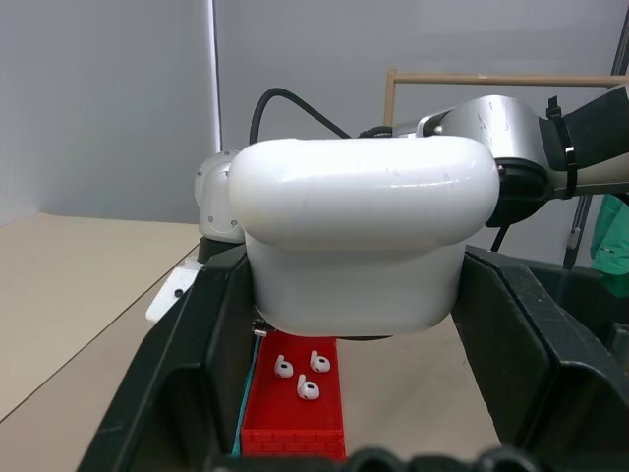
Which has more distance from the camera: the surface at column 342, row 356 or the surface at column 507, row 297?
surface at column 342, row 356
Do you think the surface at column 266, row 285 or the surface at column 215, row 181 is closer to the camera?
surface at column 266, row 285
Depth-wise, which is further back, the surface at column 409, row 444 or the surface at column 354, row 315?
surface at column 409, row 444
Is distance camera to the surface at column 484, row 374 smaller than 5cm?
No.
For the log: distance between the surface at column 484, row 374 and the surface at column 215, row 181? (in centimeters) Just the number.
22.8
